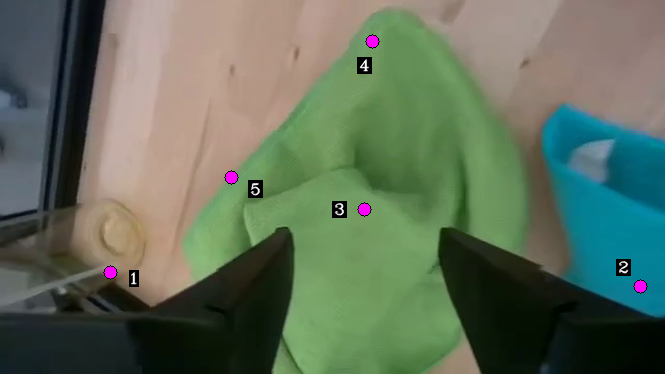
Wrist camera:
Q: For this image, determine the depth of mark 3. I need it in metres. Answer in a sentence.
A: Its depth is about 0.193 m.
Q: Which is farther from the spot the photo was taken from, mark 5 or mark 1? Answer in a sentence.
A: Mark 1 is further.
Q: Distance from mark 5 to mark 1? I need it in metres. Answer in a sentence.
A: I get 0.153 m.
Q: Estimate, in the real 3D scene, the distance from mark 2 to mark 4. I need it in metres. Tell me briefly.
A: roughly 0.181 m
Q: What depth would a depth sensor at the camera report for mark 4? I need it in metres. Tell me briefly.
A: 0.186 m.
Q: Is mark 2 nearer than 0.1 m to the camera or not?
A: no
